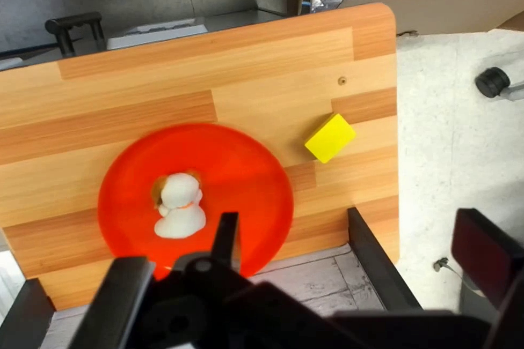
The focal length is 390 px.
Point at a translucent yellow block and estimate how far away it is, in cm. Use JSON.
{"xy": [335, 133], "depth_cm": 36.4}
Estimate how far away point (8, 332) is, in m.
0.36
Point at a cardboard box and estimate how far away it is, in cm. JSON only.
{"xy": [435, 10], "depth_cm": 60.4}
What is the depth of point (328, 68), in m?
0.36
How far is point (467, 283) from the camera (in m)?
1.16
